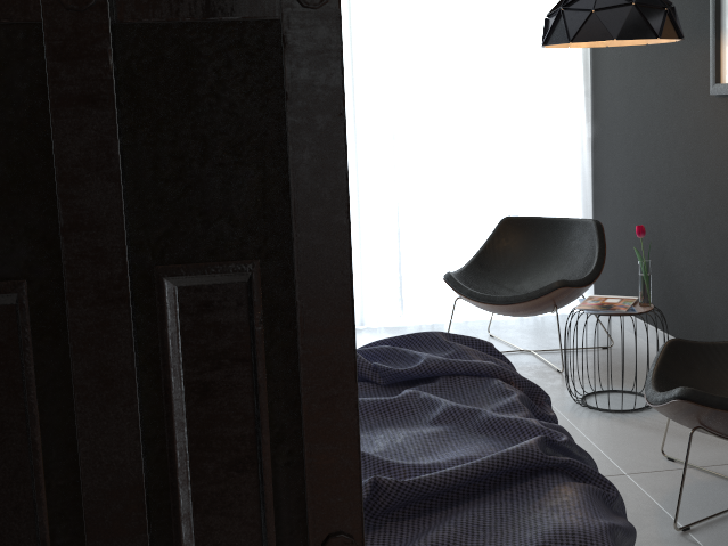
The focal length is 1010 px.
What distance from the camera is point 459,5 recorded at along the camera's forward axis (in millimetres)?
5912

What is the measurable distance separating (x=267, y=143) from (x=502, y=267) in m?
5.07

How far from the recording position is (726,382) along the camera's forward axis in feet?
11.7

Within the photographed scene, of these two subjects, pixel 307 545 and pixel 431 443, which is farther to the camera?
pixel 431 443

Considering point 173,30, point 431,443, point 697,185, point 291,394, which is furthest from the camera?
point 697,185

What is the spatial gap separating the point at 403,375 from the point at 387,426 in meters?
0.27

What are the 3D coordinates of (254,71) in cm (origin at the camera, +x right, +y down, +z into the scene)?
(-6, -12, 58)

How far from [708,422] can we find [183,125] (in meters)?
2.82

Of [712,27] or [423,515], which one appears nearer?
[423,515]

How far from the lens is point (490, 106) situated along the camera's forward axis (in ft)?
19.8

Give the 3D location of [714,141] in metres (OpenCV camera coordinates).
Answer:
(1.62, -0.60, 4.58)

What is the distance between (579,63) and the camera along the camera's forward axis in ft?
19.8

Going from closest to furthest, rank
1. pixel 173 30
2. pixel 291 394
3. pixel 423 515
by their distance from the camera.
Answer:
pixel 173 30 < pixel 291 394 < pixel 423 515

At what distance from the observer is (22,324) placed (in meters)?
0.56

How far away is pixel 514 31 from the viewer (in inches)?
236

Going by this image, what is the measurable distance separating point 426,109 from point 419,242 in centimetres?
80

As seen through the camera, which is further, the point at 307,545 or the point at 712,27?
the point at 712,27

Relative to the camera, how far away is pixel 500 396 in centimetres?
273

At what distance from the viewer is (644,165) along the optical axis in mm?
5394

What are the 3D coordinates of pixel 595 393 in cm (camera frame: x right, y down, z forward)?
(99, 51, 428)

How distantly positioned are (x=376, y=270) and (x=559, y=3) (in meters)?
2.34

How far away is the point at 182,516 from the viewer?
61 cm

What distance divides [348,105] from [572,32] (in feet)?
7.06
